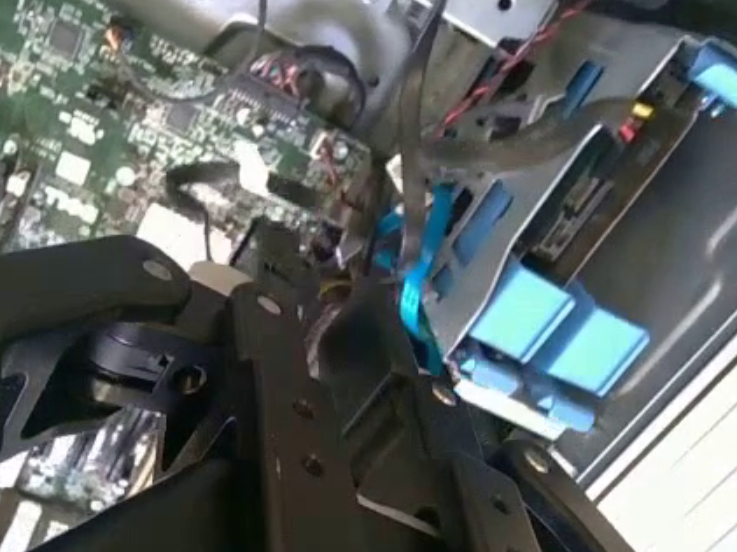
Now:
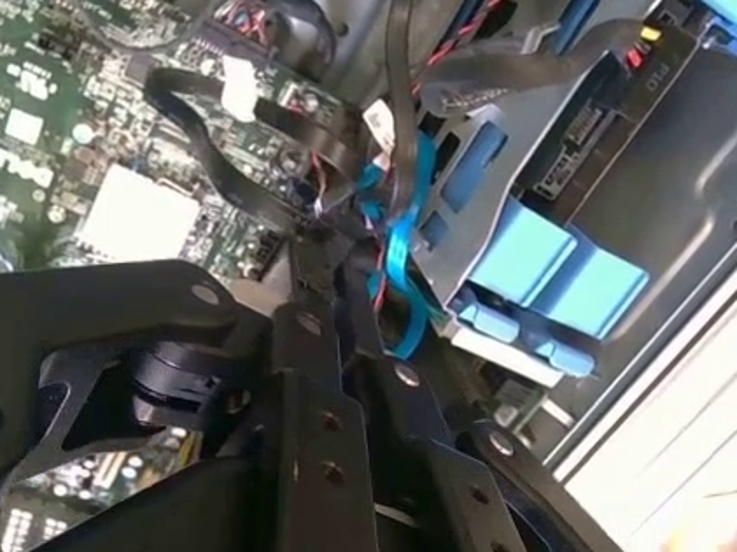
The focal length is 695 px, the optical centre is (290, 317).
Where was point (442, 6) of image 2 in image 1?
[465, 65]
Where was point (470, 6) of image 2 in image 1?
[494, 62]
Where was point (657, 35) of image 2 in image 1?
[649, 112]
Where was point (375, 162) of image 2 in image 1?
[396, 210]
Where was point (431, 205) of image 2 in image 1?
[443, 257]
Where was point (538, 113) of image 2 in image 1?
[540, 177]
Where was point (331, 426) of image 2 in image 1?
on the gripper
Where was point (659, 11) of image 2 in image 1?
[652, 88]
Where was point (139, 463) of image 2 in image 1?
hidden
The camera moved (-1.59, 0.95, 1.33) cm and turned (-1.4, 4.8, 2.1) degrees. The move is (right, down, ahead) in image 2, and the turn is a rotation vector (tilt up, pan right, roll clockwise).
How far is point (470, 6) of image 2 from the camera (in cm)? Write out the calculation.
In image 1: (494, 62)
Lens distortion: small
Without the rotation = (494, 62) rotated by (1.4, -4.8, -2.1) degrees = (424, 42)
Shift in x = 424 - 470 = -46 px
Pixels from centre = 424 - 290 = 134 px
Depth = (focal length · move right - pixels from centre · move ahead) / shift = (695 · (-1.59) - 134 · 1.33) / (-46) = (-1105.05 - 178.22) / (-46) = -1283.27 / (-46) = 27.9 cm
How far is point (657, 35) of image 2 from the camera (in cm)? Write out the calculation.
In image 1: (649, 112)
Lens distortion: small
Without the rotation = (649, 112) rotated by (1.4, -4.8, -2.1) degrees = (573, 90)
Shift in x = 573 - 657 = -84 px
Pixels from centre = 573 - 290 = 283 px
Depth = (focal length · move right - pixels from centre · move ahead) / shift = (695 · (-1.59) - 283 · 1.33) / (-84) = (-1105.05 - 376.39) / (-84) = -1481.44 / (-84) = 17.6 cm
